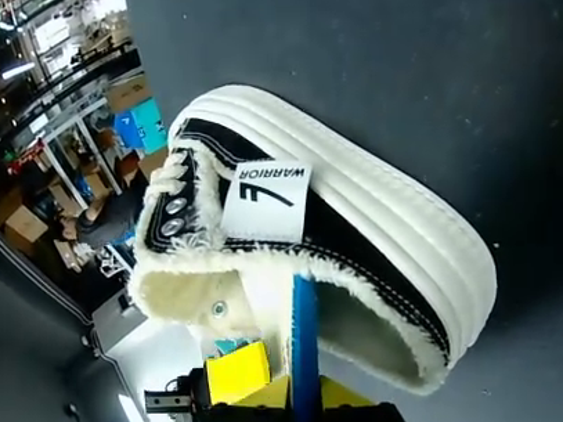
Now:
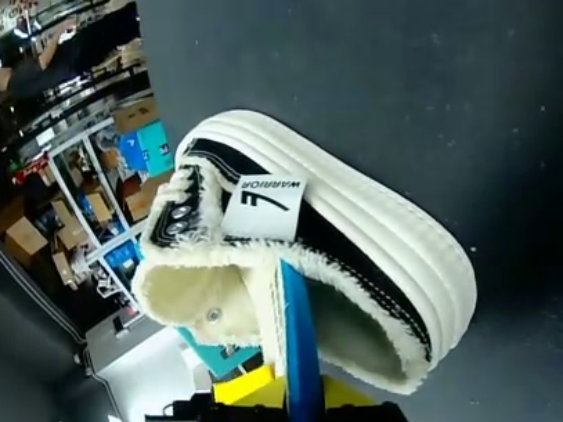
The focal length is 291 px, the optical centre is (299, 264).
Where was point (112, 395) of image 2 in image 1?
[122, 374]
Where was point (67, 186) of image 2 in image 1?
[63, 169]
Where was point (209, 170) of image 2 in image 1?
[204, 155]
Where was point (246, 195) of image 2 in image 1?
[245, 188]
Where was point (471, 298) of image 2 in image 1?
[491, 295]
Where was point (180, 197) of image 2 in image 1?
[174, 187]
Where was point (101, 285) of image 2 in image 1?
[105, 265]
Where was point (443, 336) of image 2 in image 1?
[461, 335]
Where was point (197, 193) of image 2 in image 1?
[192, 182]
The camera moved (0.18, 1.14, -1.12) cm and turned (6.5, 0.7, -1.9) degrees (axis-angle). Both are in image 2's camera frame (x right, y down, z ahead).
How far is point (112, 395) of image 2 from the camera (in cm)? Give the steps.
Same point in image 1: (122, 374)
Lens distortion: too large to triangulate
Depth by eye ~ 288.9 cm
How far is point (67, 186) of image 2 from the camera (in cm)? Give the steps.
Same point in image 1: (63, 169)
Lens distortion: too large to triangulate
Depth by eye ~ 183.7 cm
